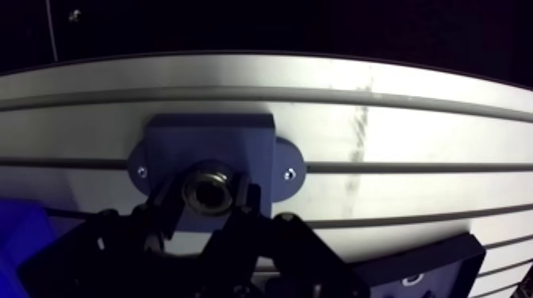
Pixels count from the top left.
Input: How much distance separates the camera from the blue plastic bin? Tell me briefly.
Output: About 18.6 cm from the camera.
